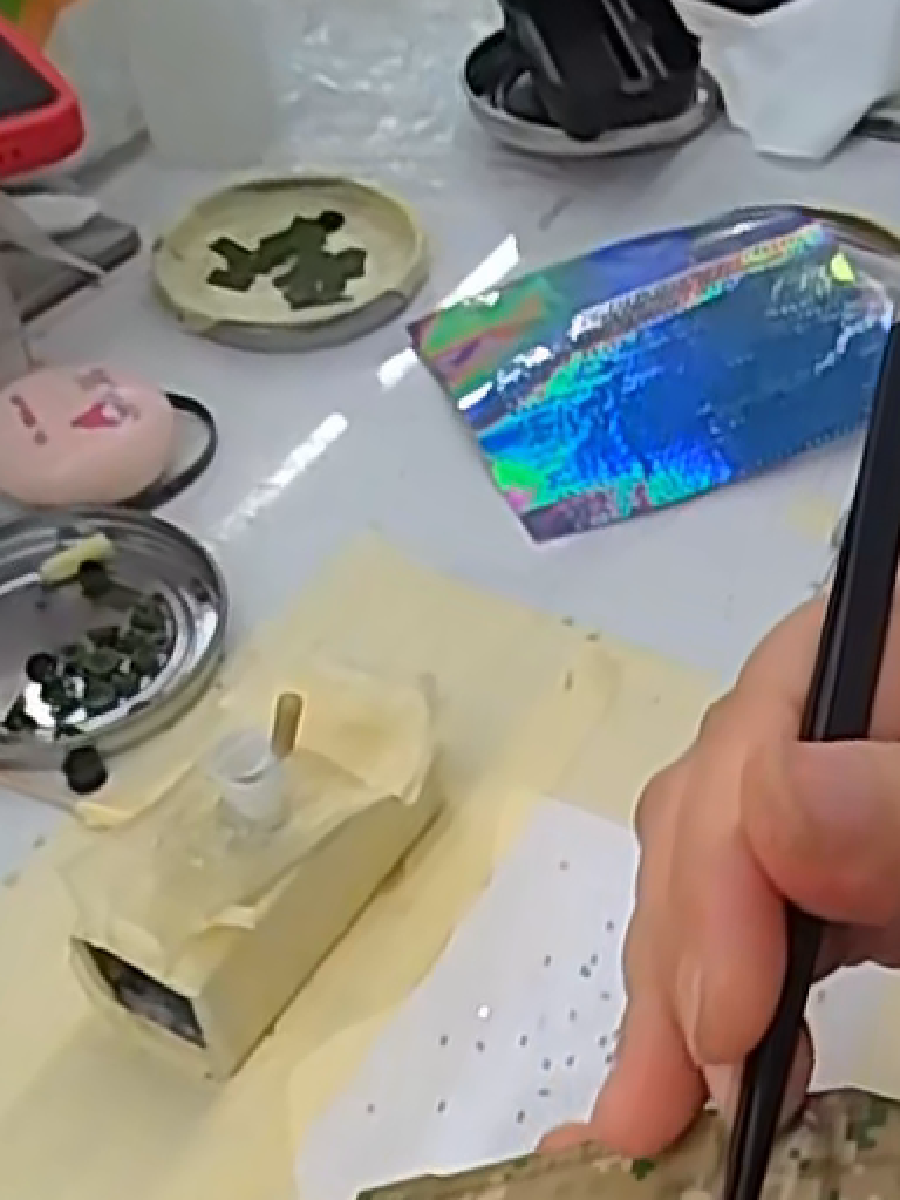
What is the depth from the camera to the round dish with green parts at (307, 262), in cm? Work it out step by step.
Edge pixels: (151, 262), (427, 262)
Real size across the view ≈ 8.6 cm
Apparent size = 427 - 151 = 276 px
Focal length ≈ 1450 px
Depth = focal length × real size / apparent size = 1450 × 8.6 / 276 = 45.2 cm
